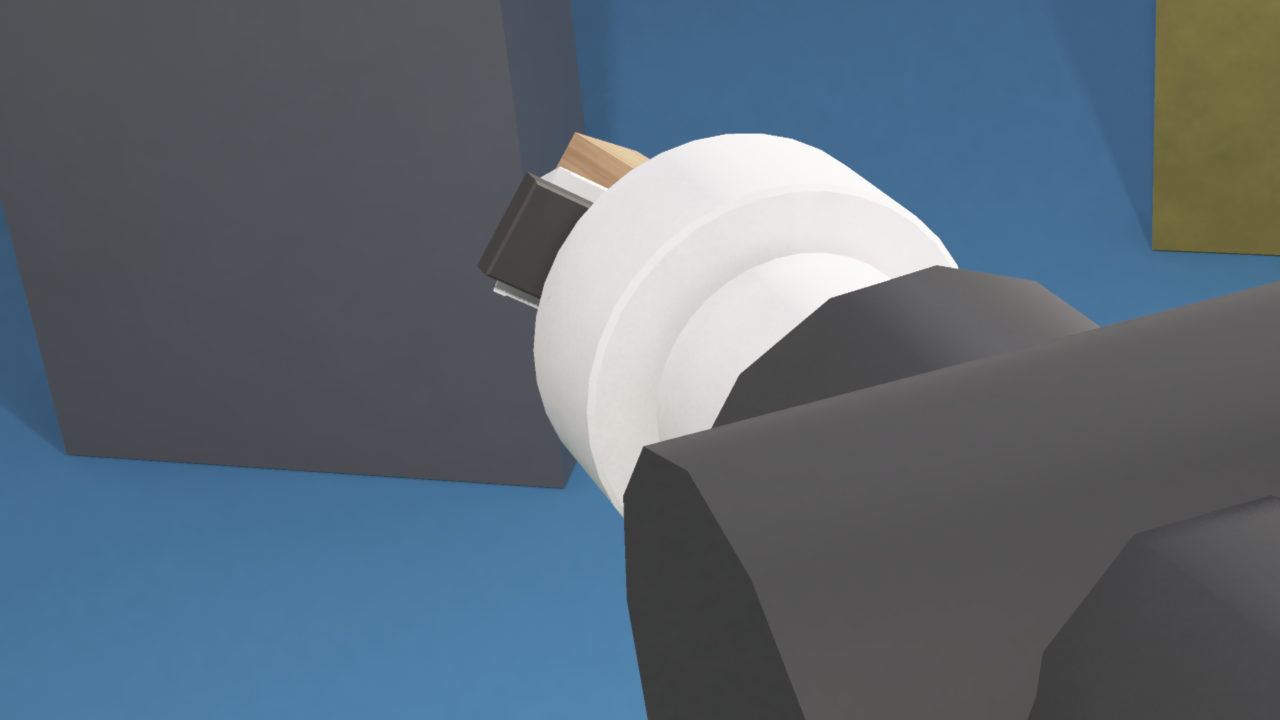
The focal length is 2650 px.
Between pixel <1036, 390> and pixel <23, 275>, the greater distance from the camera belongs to pixel <23, 275>.
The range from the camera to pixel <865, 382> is 0.37 m.
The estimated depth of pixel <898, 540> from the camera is 0.31 m.
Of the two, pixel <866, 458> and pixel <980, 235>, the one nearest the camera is pixel <866, 458>.
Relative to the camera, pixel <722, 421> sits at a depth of 0.39 m.
